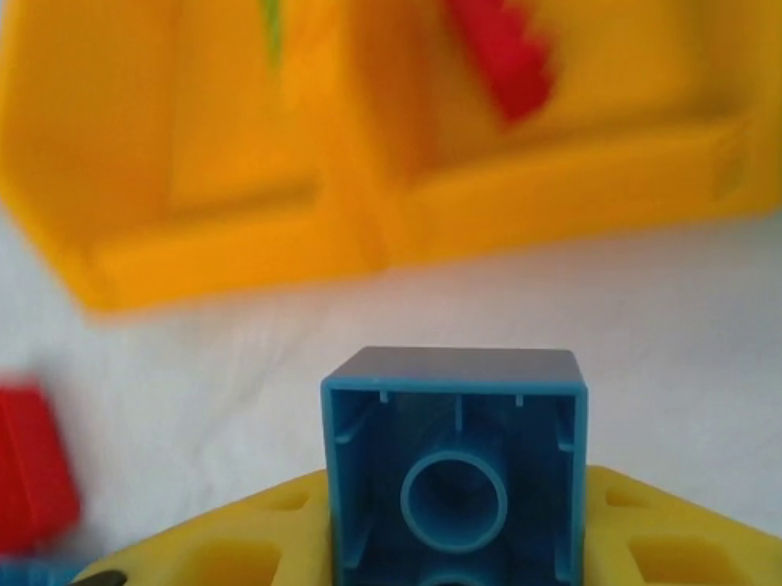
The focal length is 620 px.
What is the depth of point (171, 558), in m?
0.066
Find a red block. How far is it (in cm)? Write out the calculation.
Pixel: (511, 57)
Edges: (465, 39), (522, 8)
Size in the image = √((522 − 465)² + (39 − 8)²) = 65 px
Real size ≈ 2.1 cm
Depth = focal length × real size / size in the image = 620 × 2.1 / 65 = 20.0 cm
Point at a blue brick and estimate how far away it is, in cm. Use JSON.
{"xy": [456, 448], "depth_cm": 7.3}
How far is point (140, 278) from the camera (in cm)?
21.7
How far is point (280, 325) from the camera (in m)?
0.238
